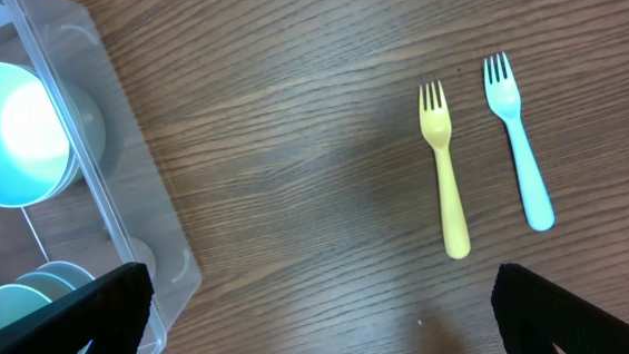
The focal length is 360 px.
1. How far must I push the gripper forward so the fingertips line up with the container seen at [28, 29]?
0.183 meters
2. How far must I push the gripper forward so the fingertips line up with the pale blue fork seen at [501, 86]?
0.223 meters
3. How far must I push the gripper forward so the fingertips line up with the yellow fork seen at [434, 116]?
0.223 meters
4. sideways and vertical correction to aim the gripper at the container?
0.198 meters left, 0.046 meters up
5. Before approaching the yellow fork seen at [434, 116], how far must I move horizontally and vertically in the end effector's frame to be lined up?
0.100 meters right, 0.029 meters down
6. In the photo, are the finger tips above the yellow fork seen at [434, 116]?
no
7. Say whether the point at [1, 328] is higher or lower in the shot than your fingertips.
lower
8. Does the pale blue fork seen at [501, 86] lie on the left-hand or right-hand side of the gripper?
right
